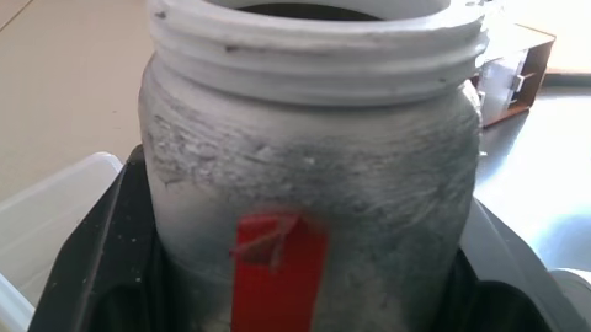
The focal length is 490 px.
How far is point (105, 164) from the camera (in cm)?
25.2
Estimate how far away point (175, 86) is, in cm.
5.7
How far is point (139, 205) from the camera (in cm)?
6.8
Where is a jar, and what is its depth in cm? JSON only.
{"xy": [285, 118], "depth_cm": 5.2}
